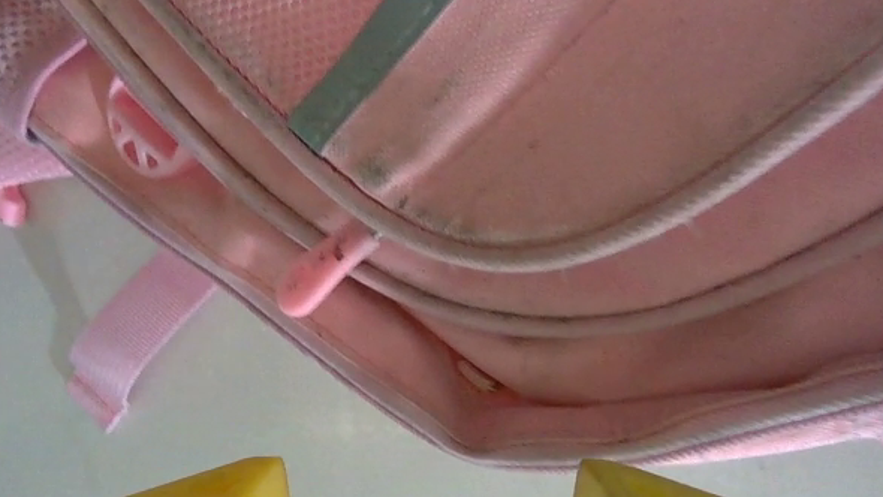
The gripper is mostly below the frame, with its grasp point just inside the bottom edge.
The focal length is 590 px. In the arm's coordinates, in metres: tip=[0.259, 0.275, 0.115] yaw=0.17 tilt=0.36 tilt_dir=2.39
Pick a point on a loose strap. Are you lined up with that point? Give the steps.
Loose strap: at (135, 331)
Going straight down, the gripper lands at: (467, 403)
Offset right in the picture ≈ -0.137 m
Offset up in the picture ≈ -0.011 m (measured in the arm's xy plane; from this camera angle, the point appears above the landing spot)
Picture right, in the arm's axes = (cos(yaw), sin(yaw)) = (cos(0.17), sin(0.17)) = (0.986, 0.169)
Picture up, in the arm's axes = (-sin(yaw), cos(yaw)) = (-0.169, 0.986)
Move = offset right × picture right + offset up × picture up = -0.137 × (0.986, 0.169) + (-0.011) × (-0.169, 0.986) = (-0.133, -0.034) m
Target = tip + move = (0.259, 0.275) + (-0.133, -0.034) = (0.126, 0.241) m
Length of the move = √((-0.133)² + (-0.034)²) = 0.137 m
Lined up (within 0.02 m)? 0.137 ≥ 0.02, so no
